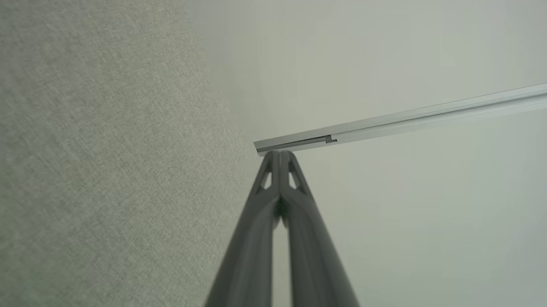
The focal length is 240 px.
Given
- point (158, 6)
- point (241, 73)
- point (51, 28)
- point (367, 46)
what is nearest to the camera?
point (51, 28)

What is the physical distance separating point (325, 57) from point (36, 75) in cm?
59.3

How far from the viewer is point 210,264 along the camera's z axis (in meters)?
0.246

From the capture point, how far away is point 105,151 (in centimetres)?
16.5

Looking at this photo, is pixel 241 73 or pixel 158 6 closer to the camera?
pixel 158 6

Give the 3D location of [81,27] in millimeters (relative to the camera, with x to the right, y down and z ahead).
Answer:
(-133, -88, 161)

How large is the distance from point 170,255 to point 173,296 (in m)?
0.032

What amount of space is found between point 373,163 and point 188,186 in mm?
658

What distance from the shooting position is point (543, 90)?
543 millimetres

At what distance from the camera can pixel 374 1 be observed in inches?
20.84

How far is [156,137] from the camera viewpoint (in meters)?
0.210

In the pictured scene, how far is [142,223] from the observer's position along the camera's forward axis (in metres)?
0.183

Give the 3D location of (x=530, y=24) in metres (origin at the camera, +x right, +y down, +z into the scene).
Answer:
(0.592, -0.297, 0.477)

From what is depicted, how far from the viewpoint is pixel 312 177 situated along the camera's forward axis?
81.7 cm

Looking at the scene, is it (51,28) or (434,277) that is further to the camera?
(434,277)

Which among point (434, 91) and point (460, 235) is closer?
point (434, 91)

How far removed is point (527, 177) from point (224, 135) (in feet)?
2.996

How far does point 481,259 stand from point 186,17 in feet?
3.708

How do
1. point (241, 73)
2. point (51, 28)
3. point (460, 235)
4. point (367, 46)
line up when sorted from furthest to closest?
point (460, 235)
point (241, 73)
point (367, 46)
point (51, 28)

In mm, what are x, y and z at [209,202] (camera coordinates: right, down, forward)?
(-69, 53, 264)

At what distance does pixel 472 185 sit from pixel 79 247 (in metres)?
0.931

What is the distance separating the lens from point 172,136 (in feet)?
0.750

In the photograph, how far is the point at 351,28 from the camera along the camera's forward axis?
571 millimetres
